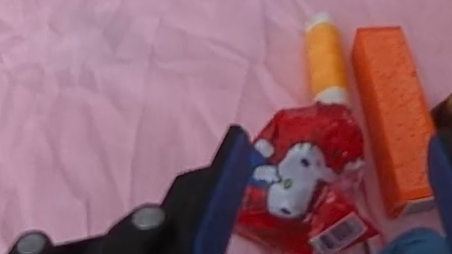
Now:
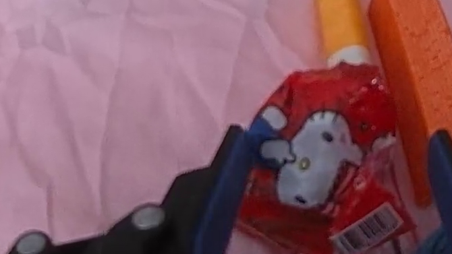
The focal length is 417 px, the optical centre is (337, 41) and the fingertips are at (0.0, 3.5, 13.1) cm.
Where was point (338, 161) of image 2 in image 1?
[314, 181]
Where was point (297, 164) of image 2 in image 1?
[282, 183]
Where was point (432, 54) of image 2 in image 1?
[399, 92]
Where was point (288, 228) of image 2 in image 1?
[276, 233]
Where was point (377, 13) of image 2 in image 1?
[357, 57]
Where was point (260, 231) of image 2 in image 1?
[255, 235]
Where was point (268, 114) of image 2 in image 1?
[259, 145]
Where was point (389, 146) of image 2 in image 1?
[359, 168]
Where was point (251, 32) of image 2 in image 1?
[252, 75]
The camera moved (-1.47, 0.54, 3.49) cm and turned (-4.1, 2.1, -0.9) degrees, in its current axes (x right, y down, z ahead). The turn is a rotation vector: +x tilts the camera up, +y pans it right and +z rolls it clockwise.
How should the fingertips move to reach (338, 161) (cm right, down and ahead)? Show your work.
Same point in image 1: (314, 181)
Lens distortion: small
Corrected for the turn = (314, 181) rotated by (4.1, -2.1, 0.9) degrees = (297, 148)
Disparity in x = 297 − 338 = -41 px
Pixels from centre = 297 − 337 = -40 px
Depth = (focal length × move right − pixels from centre × move ahead) / disparity = (417 × (-1.47) − (-40) × 3.49) / (-41) = (-612.99 − (-139.6)) / (-41) = -473.39 / (-41) = 11.5 cm
Right of the camera = (x − centre x) × depth / focal length = (338 − 337) × 11.5 / 417 = 0.0 cm
Down from the camera = (y − centre y) × depth / focal length = (161 − 41) × 11.5 / 417 = 3.3 cm
From the fingertips = (right, down, depth) − fingertips = (0.0, 3.3, 11.5) − (0.0, 3.5, 13.1) = (0.0, -0.2, -1.6) cm
Would closing now pinch that exact spot? yes
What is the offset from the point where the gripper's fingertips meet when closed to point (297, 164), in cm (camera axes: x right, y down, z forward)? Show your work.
Same point in image 1: (282, 183)
Lens distortion: too large to triangulate
Depth ≈ 11.6 cm
Right of the camera = (x − centre x) × depth / focal length = (297 − 337) × 11.6 / 417 = -1.1 cm
Down from the camera = (y − centre y) × depth / focal length = (164 − 41) × 11.6 / 417 = 3.4 cm
From the fingertips = (right, down, depth) − fingertips = (-1.1, 3.4, 11.6) − (0.0, 3.5, 13.1) = (-1.1, -0.1, -1.5) cm
Would closing now pinch that exact spot? yes
